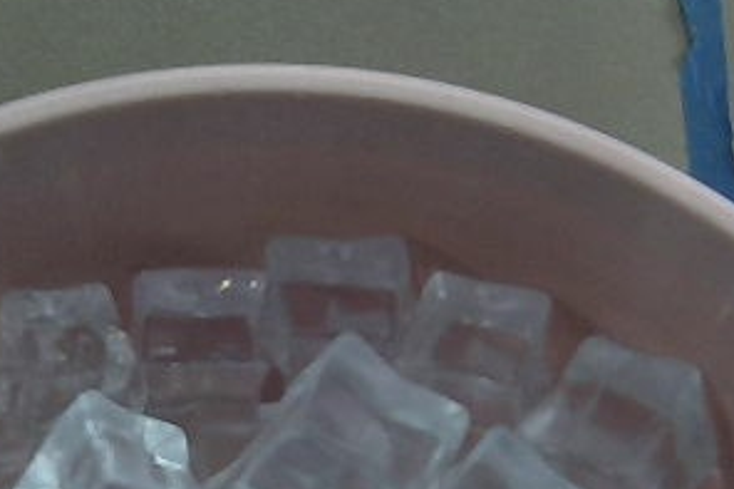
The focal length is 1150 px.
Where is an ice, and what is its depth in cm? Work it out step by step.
Location: (477, 331)
Endpoints: (403, 338), (546, 366)
Size in the image = √((546 − 403)² + (366 − 338)²) = 146 px
Physical size ≈ 2.2 cm
Depth = focal length × physical size / size in the image = 1150 × 2.2 / 146 = 17.3 cm
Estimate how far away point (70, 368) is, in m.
0.182
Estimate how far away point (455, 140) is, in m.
0.142
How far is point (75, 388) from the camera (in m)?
0.182
